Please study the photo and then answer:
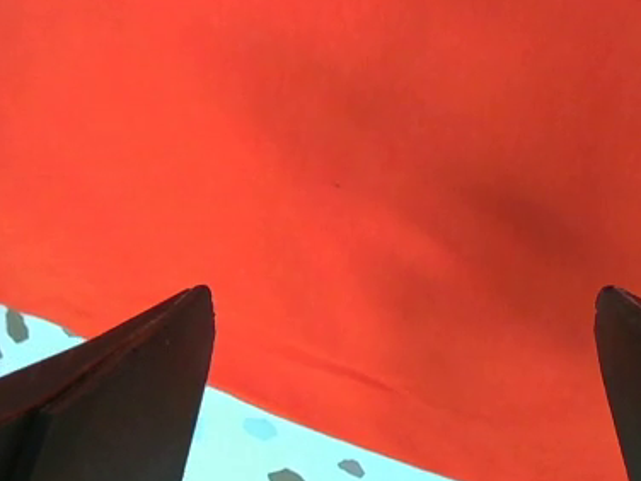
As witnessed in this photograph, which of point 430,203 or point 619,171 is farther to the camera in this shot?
point 430,203

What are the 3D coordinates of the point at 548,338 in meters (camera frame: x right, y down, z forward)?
(0.067, 0.029, 0.192)

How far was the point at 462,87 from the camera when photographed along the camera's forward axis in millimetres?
173

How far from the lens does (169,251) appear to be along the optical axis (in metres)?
0.239

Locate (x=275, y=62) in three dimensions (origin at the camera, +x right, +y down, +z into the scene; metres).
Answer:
(-0.013, -0.051, 0.194)

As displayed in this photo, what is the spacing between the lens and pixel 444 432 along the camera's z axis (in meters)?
0.223

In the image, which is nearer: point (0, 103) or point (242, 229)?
point (242, 229)

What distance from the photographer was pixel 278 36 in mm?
190

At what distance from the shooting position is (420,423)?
0.225 metres

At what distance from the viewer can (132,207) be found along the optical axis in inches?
9.37

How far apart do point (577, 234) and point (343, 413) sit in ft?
0.349

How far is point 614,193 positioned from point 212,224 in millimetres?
127

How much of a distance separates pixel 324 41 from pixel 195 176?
6.5 cm

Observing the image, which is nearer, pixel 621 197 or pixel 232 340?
pixel 621 197

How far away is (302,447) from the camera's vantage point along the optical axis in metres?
0.252

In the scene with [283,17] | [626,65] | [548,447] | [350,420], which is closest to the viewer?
[626,65]

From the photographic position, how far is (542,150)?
17.1 cm

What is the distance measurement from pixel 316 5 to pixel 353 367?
11.6 cm

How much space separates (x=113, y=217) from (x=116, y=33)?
0.211 ft

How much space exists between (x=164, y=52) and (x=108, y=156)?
0.148 ft

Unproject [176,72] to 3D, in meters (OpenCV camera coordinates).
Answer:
(-0.043, -0.051, 0.208)

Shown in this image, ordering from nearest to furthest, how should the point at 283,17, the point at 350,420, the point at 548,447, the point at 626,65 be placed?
the point at 626,65 < the point at 283,17 < the point at 548,447 < the point at 350,420

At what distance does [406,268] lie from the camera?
7.99 inches
